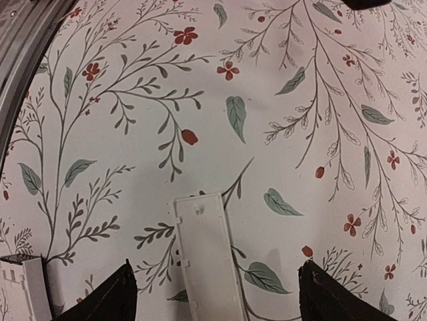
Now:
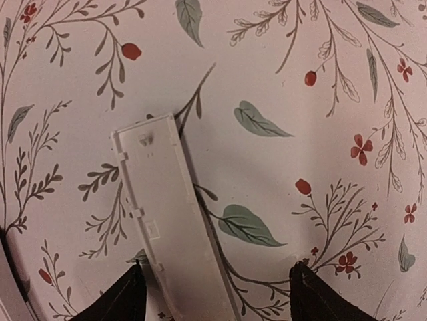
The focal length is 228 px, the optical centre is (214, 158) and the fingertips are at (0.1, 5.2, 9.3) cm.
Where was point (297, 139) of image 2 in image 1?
[306, 217]
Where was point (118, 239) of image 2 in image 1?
[163, 281]
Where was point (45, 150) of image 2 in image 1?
[105, 202]
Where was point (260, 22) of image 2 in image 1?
[288, 126]
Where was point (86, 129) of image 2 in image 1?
[147, 193]
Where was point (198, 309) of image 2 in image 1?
out of view
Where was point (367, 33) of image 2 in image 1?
[367, 132]
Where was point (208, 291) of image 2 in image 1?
out of view
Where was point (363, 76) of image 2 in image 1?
[359, 169]
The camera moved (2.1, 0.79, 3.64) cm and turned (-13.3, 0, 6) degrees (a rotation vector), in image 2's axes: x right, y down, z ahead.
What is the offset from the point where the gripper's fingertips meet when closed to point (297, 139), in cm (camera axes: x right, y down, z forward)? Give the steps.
In image 1: (306, 217)
Lens distortion: too large to triangulate
Depth by eye ~ 9.4 cm
Right of the camera ~ 3.6 cm
Down from the camera ~ -0.8 cm
Offset = (right, down, depth) - fingertips = (3.6, -0.8, 9.4) - (0.1, 5.2, 9.3) = (3.5, -6.0, 0.1) cm
Is that point where the fingertips would close? no
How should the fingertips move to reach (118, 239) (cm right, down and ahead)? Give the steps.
In image 1: (163, 281)
Lens distortion: too large to triangulate
Depth by eye ~ 9.5 cm
Right of the camera ~ -4.4 cm
Down from the camera ~ 3.7 cm
Offset = (right, down, depth) - fingertips = (-4.4, 3.7, 9.5) - (0.1, 5.2, 9.3) = (-4.5, -1.5, 0.2) cm
Is that point where the fingertips would close? maybe
